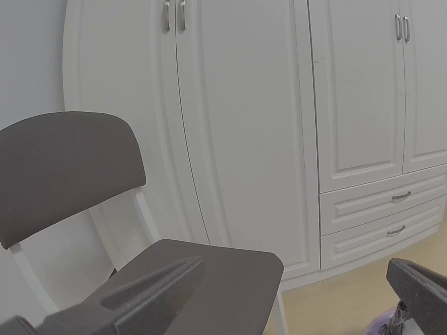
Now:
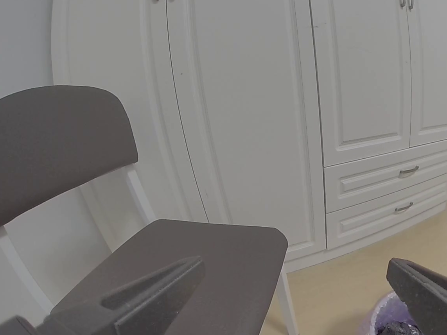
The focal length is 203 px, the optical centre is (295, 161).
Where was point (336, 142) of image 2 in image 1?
[331, 170]
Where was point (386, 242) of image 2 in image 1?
[378, 263]
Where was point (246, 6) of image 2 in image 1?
[251, 41]
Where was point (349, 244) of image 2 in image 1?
[342, 265]
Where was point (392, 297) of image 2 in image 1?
[383, 316]
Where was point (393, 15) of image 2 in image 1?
[390, 48]
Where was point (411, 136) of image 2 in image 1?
[404, 163]
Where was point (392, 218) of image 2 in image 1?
[384, 240]
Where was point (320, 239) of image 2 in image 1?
[314, 260]
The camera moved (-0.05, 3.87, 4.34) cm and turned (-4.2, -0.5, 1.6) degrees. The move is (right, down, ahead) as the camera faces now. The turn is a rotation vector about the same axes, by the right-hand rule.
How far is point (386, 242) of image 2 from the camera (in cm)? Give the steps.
Same point in image 1: (378, 263)
Lens distortion: too large to triangulate
Depth by eye: about 88.2 cm
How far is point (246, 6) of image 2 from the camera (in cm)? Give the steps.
Same point in image 1: (251, 41)
Lens distortion: too large to triangulate
Depth by eye: about 45.9 cm
